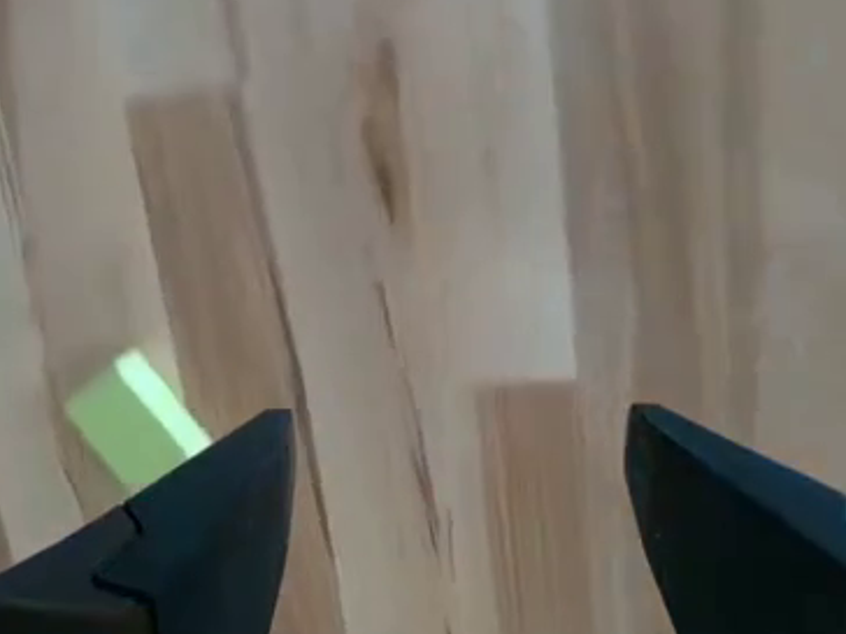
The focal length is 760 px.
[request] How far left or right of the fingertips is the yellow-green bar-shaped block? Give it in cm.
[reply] Something like 9.9 cm left.
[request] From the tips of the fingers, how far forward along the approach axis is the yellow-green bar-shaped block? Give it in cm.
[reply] 13.2 cm forward.
